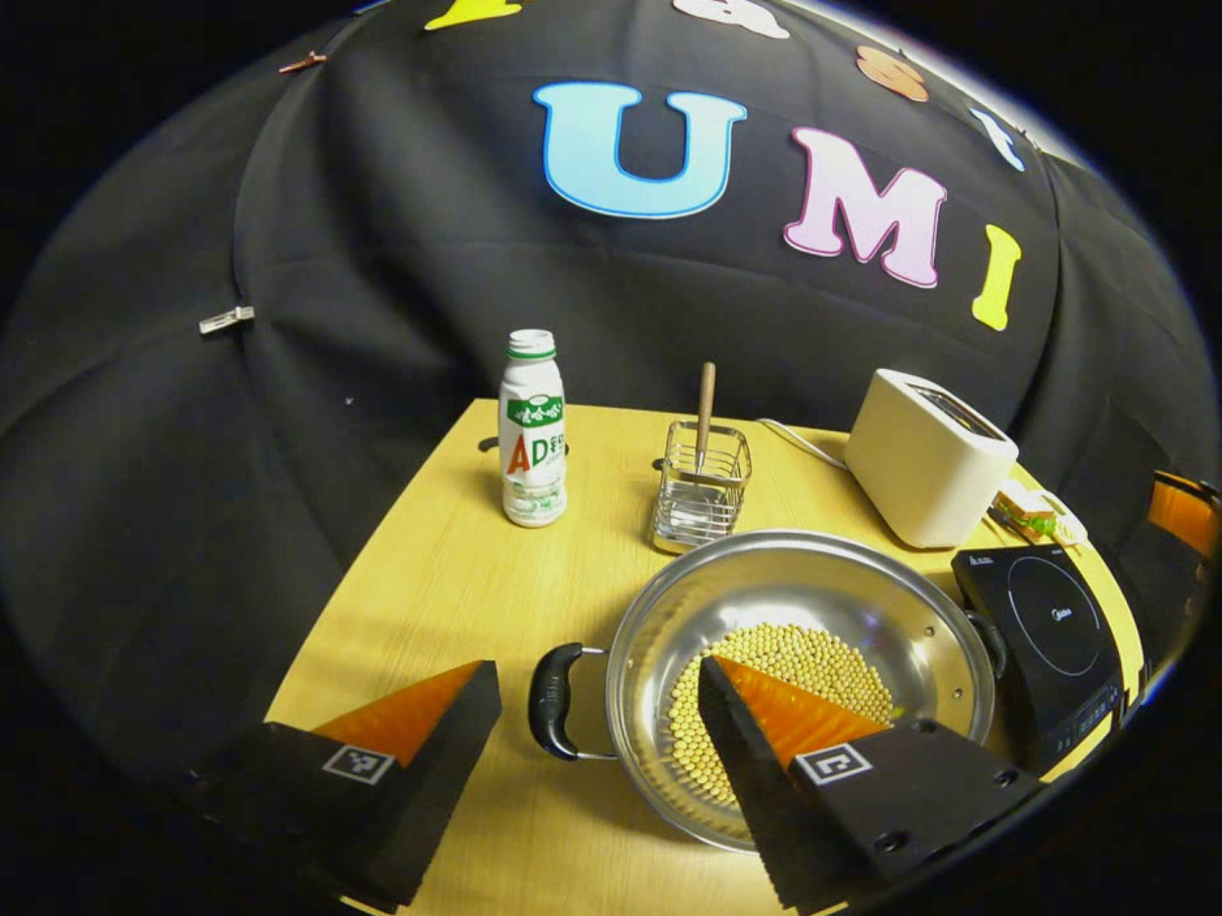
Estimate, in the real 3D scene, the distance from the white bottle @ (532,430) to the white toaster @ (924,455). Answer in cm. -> ~41.9 cm.
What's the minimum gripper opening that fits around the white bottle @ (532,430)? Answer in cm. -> ~5.4 cm.
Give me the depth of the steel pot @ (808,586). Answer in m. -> ~0.300 m.
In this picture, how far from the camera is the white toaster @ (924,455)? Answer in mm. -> ~375 mm.
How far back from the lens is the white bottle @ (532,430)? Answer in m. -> ~0.336 m.
